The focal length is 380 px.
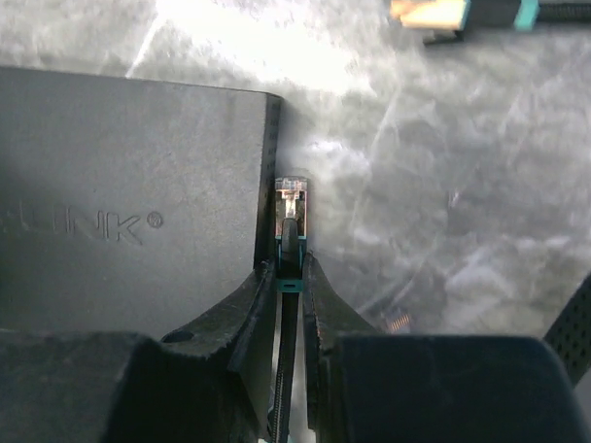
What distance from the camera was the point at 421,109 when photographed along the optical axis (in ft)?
0.44

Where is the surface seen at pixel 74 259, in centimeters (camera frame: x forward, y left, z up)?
(13.8, 7.9, -1.4)

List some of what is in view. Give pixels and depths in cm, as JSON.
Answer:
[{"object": "plug", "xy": [292, 203], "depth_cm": 14.3}, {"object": "flat dark charcoal box", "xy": [111, 181], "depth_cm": 12.8}]

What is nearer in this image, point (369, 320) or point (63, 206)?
point (63, 206)

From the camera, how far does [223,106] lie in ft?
0.40

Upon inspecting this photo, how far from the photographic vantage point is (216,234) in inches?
5.10

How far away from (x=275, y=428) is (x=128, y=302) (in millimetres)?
74

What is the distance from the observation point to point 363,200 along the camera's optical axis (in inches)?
5.67

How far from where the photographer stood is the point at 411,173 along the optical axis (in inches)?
5.48

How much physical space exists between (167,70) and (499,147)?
0.404ft

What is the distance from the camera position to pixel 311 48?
0.13 m

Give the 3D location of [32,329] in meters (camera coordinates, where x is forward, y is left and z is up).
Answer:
(0.151, 0.103, -0.042)

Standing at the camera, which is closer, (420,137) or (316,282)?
(316,282)

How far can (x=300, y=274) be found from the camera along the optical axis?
0.469 ft

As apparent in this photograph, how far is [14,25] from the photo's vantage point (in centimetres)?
14.5

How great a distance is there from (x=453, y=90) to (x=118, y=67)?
0.12m

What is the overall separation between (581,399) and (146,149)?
167 millimetres

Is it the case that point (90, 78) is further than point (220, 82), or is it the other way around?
point (220, 82)
